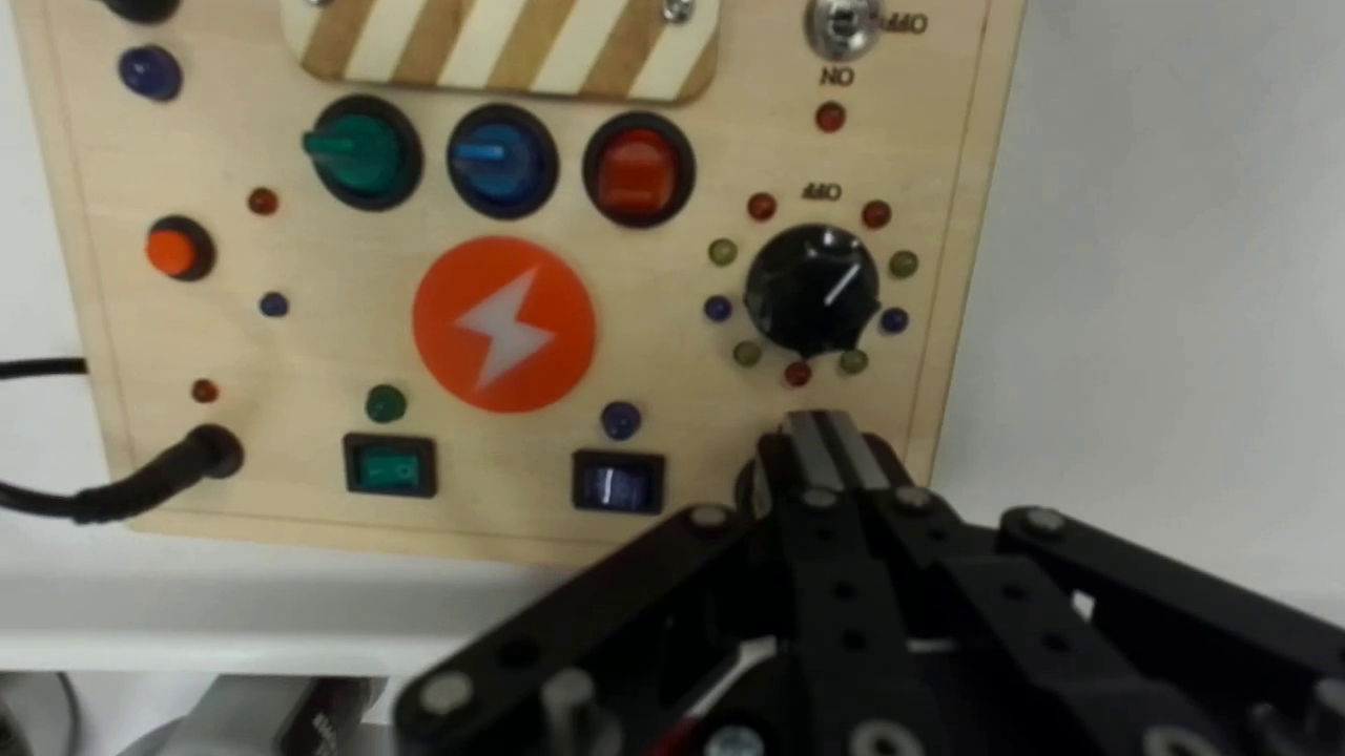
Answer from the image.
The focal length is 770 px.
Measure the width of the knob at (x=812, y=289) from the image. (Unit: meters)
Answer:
0.026 m
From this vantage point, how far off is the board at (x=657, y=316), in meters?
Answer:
0.162 m
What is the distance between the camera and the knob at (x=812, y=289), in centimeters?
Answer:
15.0 cm
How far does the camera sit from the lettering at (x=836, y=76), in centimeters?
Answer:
14.4 cm
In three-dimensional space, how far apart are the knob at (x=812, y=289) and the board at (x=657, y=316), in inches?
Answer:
1.3 in
